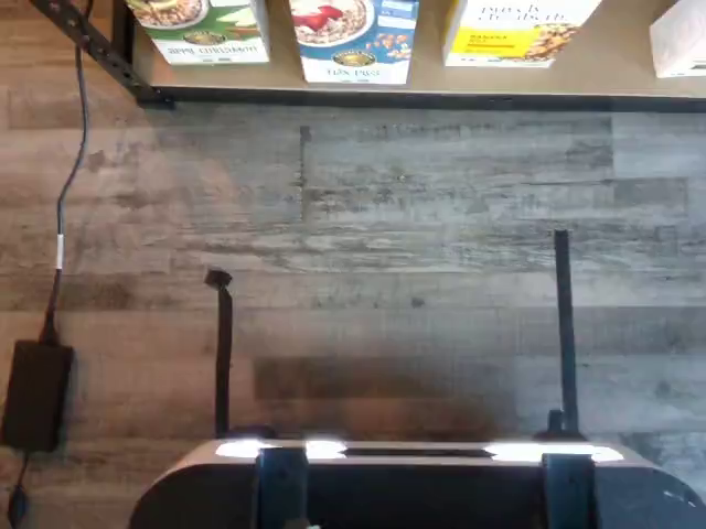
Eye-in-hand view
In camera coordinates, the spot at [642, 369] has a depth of 88.8 cm.
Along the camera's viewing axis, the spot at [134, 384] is 90.0 cm out.
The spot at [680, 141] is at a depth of 90.2 cm.
